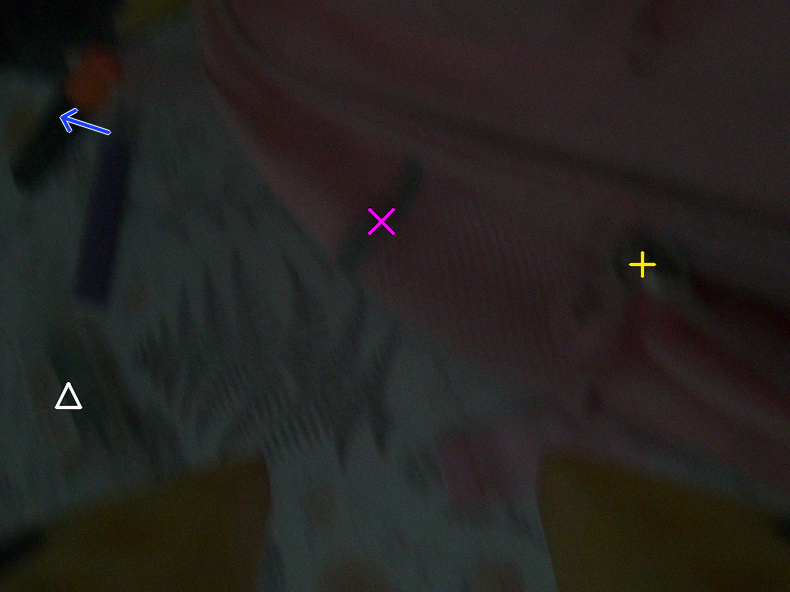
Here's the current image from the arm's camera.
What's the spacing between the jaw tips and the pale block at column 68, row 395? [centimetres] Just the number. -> 23.0
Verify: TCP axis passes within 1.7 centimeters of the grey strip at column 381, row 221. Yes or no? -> No
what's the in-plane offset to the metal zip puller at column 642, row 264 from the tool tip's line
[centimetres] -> right 5.2 and up 3.4
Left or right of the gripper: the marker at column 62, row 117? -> left
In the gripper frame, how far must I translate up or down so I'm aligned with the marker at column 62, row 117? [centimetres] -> up 4.7
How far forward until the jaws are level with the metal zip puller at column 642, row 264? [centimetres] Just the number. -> 2.7
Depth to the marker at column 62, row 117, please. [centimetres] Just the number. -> 29.7
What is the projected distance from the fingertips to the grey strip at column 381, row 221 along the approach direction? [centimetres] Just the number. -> 7.7
